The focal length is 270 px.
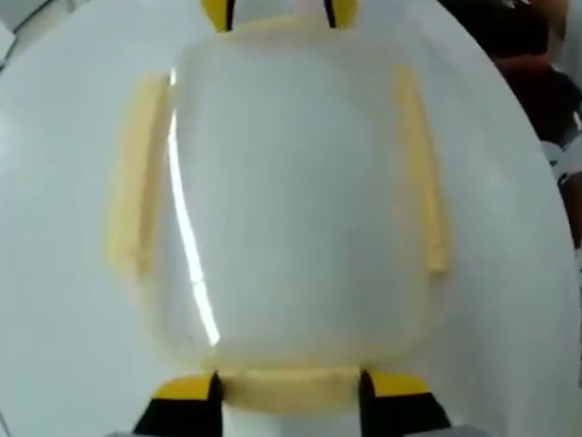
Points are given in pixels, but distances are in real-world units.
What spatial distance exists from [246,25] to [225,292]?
18.6cm

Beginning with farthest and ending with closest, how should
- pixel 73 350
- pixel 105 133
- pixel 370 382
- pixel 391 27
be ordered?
pixel 391 27 > pixel 105 133 > pixel 73 350 > pixel 370 382

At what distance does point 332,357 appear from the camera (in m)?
0.11

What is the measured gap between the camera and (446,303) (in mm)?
120

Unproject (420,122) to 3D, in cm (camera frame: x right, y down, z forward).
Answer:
(7.8, -6.0, 14.3)

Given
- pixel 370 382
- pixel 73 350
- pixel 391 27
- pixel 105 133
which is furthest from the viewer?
pixel 391 27

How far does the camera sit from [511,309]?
118mm

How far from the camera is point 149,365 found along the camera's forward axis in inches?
4.41

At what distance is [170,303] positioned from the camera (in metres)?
0.12

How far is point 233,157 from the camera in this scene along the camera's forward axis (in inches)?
5.38

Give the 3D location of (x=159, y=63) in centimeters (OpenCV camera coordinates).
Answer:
(-9.3, -11.5, 15.6)

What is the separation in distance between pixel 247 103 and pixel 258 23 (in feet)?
0.27

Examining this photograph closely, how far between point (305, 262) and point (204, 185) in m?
0.06

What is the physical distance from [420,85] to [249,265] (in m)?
0.16

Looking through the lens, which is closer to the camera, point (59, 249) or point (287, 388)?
point (287, 388)

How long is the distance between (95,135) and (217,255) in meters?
0.13

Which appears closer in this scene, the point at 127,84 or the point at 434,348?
the point at 434,348

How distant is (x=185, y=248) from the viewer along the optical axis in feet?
0.41

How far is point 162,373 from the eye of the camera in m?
0.11

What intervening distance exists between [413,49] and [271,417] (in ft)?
0.83

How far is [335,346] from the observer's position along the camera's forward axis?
11.5cm

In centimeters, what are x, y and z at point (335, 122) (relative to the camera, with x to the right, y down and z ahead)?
(2.5, -5.3, 14.2)
